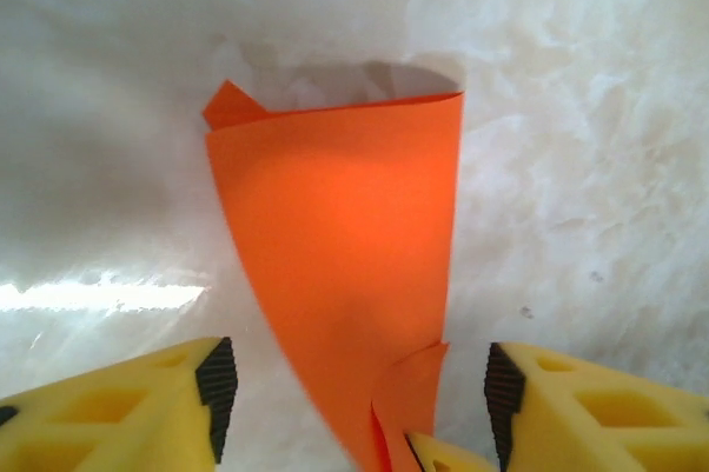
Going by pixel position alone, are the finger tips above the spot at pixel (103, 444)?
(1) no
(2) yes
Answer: (2) yes
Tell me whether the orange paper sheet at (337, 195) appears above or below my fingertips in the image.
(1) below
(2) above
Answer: (2) above
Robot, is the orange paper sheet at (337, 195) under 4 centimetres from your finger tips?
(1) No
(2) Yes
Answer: (1) No
